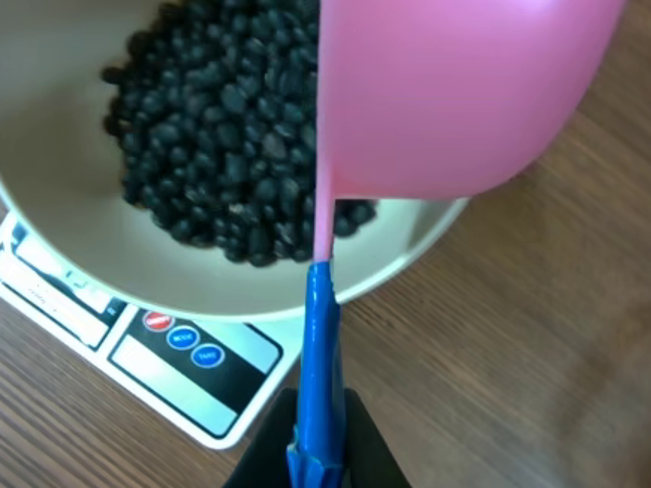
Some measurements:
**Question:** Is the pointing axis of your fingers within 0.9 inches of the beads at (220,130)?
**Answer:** nope

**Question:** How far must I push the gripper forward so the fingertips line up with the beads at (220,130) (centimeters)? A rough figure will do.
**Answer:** 11 centimeters in the pointing direction.

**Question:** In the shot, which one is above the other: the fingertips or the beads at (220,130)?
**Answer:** In the shot, the beads at (220,130) is above the fingertips.

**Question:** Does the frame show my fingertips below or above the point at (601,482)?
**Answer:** In the frame, the fingertips are above the point at (601,482).

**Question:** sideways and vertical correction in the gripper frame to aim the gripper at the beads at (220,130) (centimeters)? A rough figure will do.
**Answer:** Go 4 centimeters left and 3 centimeters up.

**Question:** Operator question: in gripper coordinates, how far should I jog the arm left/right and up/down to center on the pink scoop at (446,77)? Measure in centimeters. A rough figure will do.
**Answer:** Go 2 centimeters right and 6 centimeters up.

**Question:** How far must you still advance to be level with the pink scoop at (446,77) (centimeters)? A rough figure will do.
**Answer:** Something like 1 centimeter.

